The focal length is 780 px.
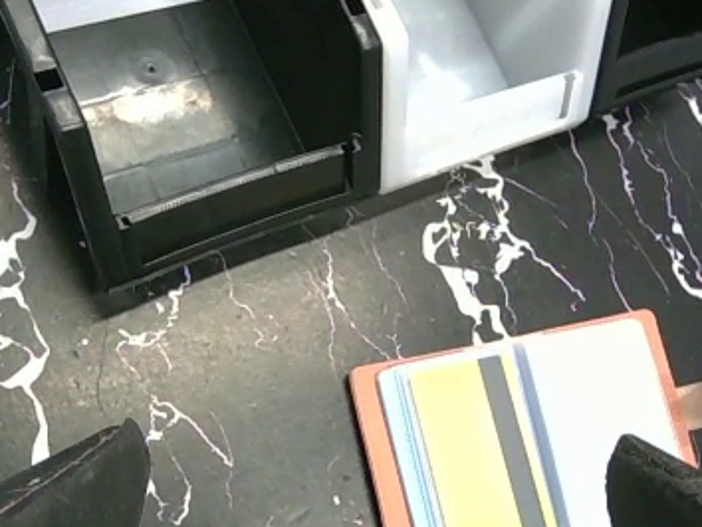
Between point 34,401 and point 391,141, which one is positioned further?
point 391,141

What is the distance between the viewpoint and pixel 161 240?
287 millimetres

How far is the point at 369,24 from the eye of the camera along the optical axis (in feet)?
0.965

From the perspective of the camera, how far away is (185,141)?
0.339 m

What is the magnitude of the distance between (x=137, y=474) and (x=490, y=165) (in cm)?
28.4

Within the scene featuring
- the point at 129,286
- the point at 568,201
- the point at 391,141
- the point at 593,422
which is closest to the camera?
the point at 129,286

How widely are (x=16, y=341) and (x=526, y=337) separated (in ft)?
0.712

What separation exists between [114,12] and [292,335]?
157mm

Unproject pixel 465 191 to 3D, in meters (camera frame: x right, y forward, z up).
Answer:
(0.056, 0.382, 0.035)

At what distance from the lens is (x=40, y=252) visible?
0.307 metres

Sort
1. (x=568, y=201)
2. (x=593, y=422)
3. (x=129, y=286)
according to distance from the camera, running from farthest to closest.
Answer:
(x=568, y=201) > (x=593, y=422) > (x=129, y=286)

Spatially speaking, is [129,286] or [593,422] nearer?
[129,286]

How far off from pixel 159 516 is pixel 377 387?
0.102 m

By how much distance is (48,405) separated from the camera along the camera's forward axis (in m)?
0.291

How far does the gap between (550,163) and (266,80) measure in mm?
150

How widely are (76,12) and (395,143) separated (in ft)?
0.477

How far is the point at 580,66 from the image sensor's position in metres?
0.362

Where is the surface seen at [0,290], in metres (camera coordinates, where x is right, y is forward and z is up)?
(-0.132, 0.298, -0.010)

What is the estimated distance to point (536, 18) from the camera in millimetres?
375

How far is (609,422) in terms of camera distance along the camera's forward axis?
0.351m

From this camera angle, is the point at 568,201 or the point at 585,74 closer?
the point at 585,74

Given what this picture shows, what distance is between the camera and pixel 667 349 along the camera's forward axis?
396 millimetres

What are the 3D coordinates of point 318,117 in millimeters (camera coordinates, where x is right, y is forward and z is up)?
(-13, 334, 60)
